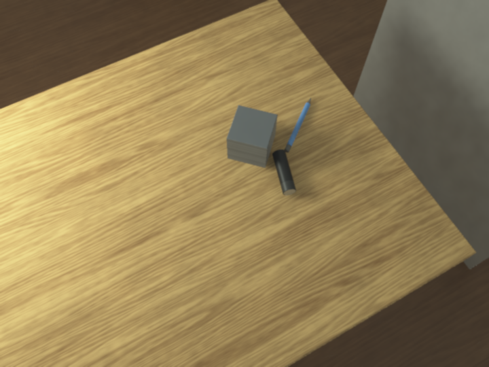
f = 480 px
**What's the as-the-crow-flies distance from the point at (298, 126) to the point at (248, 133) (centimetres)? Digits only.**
10.9

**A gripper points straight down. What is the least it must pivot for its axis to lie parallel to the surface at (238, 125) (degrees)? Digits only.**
90

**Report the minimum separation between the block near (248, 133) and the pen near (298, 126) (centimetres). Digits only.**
2.1

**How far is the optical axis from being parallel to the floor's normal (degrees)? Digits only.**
26

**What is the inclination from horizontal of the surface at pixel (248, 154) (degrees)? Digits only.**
90

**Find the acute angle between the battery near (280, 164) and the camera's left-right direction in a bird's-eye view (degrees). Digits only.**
78

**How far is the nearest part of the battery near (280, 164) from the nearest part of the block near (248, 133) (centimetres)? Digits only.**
0.5

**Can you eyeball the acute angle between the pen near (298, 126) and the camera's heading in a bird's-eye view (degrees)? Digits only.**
23

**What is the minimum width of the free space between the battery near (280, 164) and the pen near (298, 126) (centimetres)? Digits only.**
0.5

